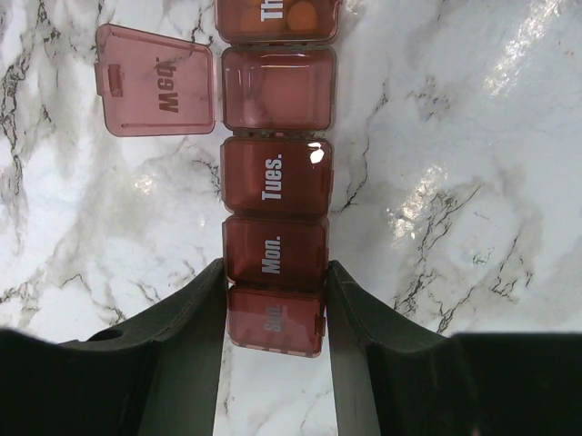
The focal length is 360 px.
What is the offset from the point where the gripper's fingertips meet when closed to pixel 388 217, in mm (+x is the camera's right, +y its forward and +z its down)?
(47, 3, -21)

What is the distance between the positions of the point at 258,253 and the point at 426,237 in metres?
0.073

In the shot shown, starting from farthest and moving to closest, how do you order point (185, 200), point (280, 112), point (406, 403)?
point (185, 200)
point (280, 112)
point (406, 403)

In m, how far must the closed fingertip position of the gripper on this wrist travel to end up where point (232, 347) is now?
0.069

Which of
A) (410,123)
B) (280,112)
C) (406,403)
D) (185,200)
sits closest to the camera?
(406,403)

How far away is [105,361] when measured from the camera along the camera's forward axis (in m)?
0.050

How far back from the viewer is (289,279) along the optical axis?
0.132 metres

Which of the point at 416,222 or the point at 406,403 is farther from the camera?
the point at 416,222

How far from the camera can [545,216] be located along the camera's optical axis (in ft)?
0.463

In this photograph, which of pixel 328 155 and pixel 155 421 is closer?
pixel 155 421

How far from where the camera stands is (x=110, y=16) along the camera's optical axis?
14.2 centimetres

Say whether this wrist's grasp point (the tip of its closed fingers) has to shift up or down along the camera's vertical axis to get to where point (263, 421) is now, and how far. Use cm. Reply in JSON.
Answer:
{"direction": "down", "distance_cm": 9.8}

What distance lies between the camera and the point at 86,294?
19.5cm

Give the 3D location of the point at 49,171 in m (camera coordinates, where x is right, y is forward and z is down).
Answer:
(-0.119, 0.172, -0.025)

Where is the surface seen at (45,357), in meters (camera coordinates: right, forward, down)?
(-0.029, 0.042, 0.016)

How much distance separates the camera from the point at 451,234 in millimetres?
150

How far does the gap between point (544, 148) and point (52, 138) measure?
211 mm

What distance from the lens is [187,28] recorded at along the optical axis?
0.457 feet

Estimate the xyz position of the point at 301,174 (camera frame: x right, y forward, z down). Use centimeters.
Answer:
(0.3, 12.0, -1.6)

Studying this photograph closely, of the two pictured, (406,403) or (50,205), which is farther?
(50,205)

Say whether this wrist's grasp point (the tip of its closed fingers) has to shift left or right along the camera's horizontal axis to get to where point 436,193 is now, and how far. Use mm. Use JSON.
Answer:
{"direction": "right", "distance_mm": 65}

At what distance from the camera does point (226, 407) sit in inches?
8.13

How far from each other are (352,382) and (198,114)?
0.095 meters

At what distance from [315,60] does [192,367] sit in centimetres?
9.5

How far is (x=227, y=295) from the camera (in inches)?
5.45

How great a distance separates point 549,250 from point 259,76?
134mm

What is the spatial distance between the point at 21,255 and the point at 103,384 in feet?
0.611
